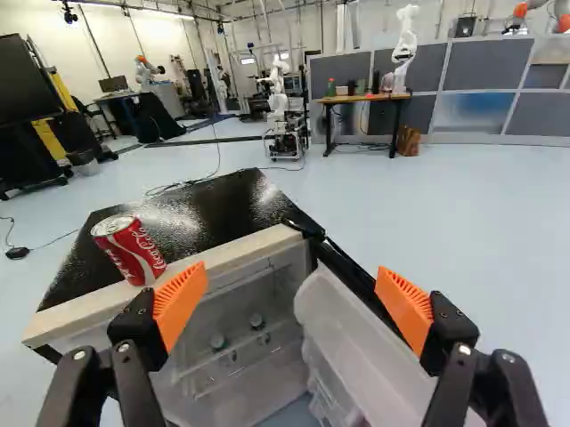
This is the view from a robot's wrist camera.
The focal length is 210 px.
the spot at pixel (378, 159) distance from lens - 2.760m
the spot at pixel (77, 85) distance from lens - 4.768m
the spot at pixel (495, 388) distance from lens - 0.096m
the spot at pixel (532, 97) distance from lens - 2.397m
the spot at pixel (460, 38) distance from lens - 2.360m
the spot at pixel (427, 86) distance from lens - 2.676m
